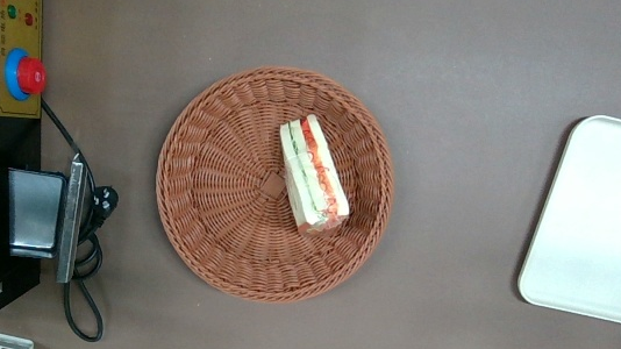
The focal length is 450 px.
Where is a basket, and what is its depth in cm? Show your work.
Pixel: (226, 234)
Endpoints: (156, 184), (393, 184)
Apparent size = 393 - 156 = 237 px
Real size ≈ 29.1 cm
Distance = focal length × real size / apparent size = 450 × 29.1 / 237 = 55.3 cm
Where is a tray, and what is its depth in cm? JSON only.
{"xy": [586, 222], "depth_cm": 60.7}
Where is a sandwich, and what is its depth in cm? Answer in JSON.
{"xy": [313, 175], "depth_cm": 51.2}
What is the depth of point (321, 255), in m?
0.602
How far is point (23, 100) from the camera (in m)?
0.531
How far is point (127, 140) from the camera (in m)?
0.597
